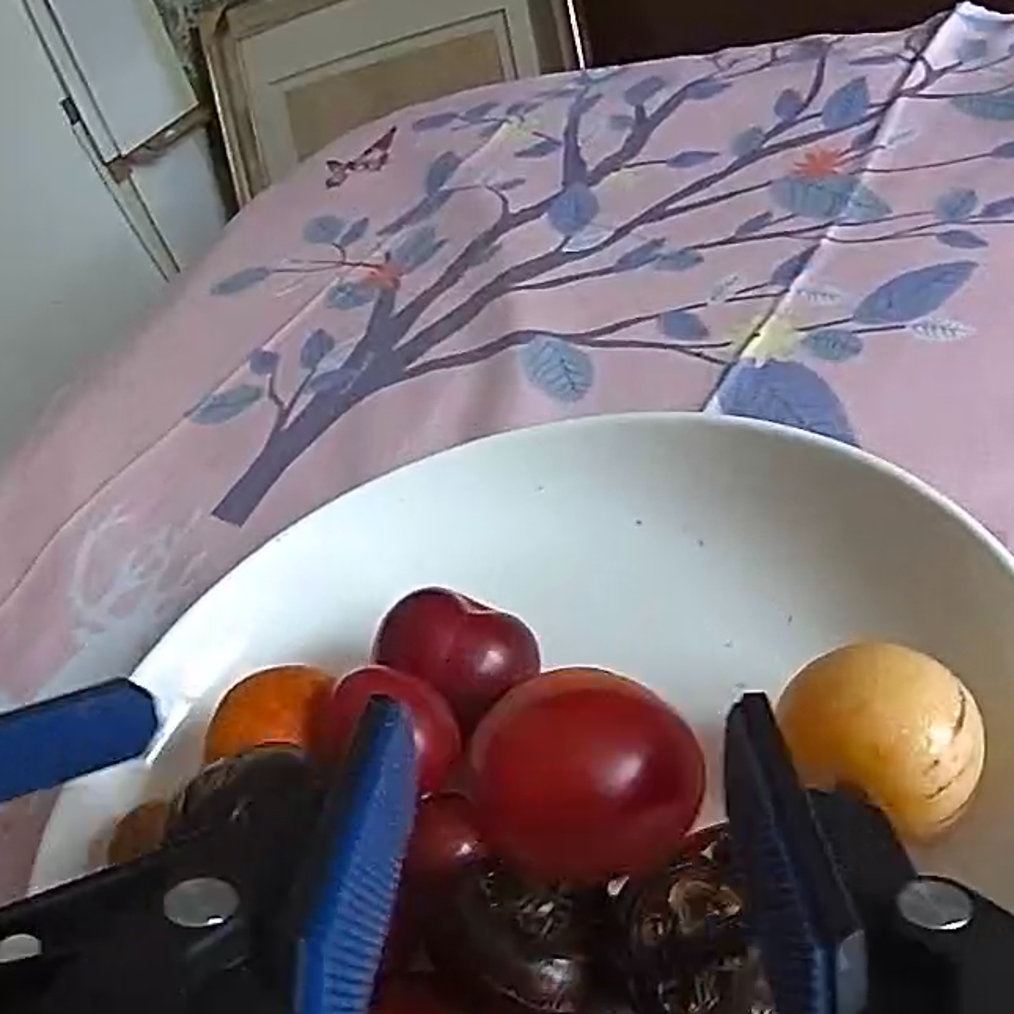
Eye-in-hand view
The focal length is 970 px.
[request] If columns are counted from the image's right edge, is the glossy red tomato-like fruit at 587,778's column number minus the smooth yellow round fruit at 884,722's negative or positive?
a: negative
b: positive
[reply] b
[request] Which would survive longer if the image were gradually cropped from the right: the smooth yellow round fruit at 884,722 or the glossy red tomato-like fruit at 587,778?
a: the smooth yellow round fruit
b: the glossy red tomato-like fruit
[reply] b
